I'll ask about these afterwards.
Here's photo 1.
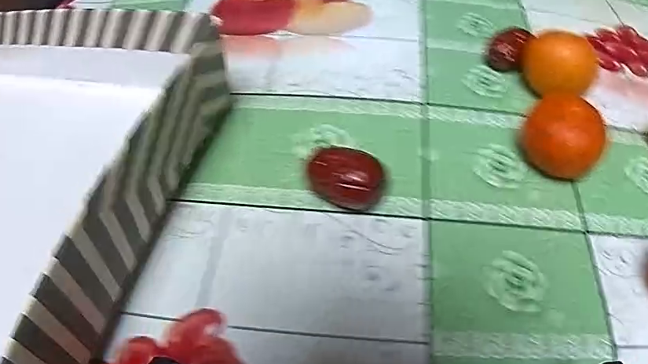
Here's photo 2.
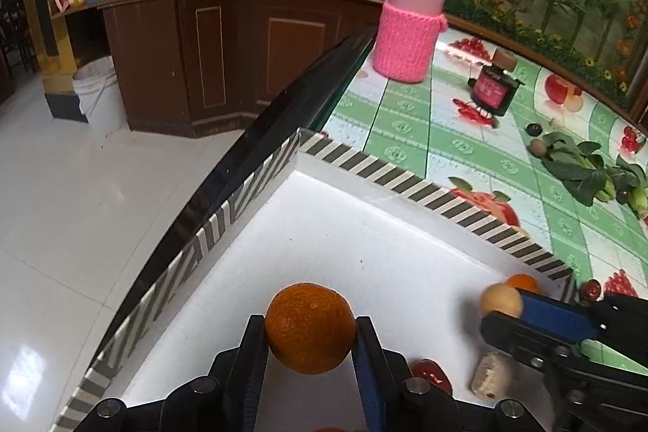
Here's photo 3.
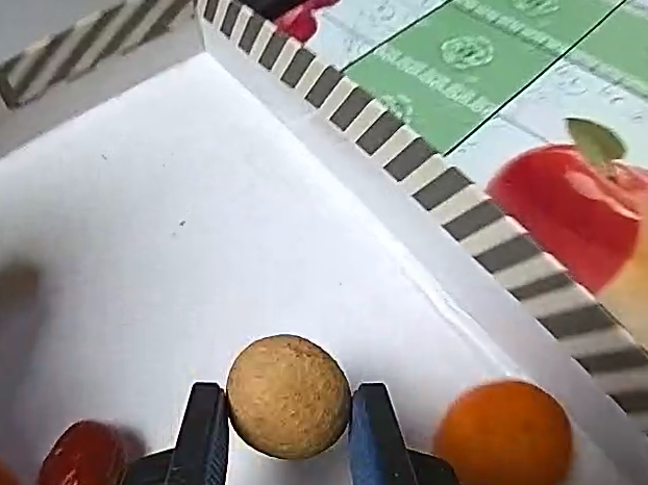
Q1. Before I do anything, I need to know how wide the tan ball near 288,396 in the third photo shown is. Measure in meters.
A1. Close to 0.023 metres.

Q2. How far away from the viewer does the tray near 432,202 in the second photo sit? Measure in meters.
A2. The camera is 0.198 metres from the tray near 432,202 in the second photo.

